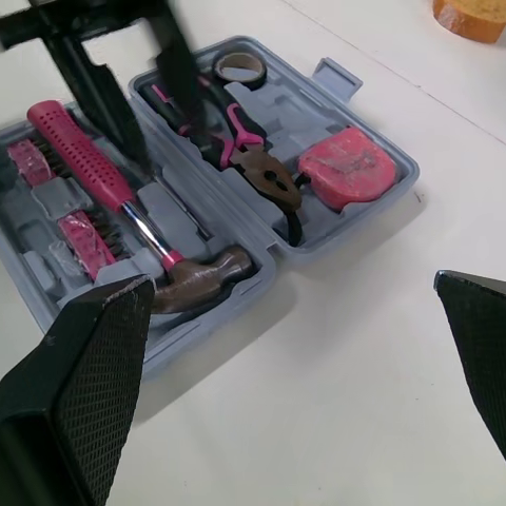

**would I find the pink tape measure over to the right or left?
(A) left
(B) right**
B

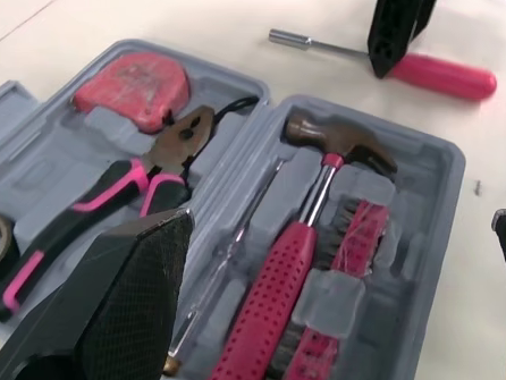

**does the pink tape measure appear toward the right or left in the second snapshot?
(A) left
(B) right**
A

